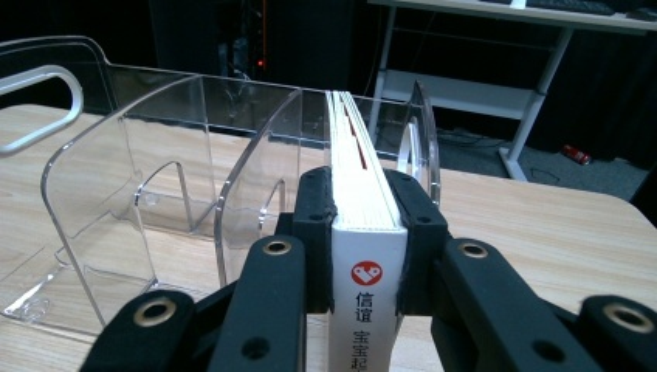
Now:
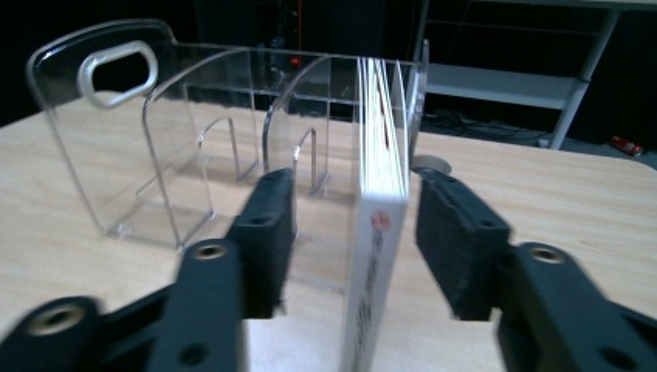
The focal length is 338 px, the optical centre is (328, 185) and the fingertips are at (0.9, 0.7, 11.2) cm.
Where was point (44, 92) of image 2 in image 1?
out of view
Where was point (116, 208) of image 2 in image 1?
[29, 275]
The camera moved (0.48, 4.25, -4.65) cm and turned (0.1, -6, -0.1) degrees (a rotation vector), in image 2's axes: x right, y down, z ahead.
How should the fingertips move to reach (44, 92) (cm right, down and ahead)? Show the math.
In image 1: out of view, so can't triangulate
Estimated depth ≈ 21.5 cm
Right of the camera ≈ -18.3 cm
Down from the camera ≈ -6.0 cm
From the fingertips = (right, down, depth) - fingertips = (-18.3, -6.0, 21.5) - (0.9, 0.7, 11.2) = (-19.2, -6.7, 10.3) cm
Between the fingers? no
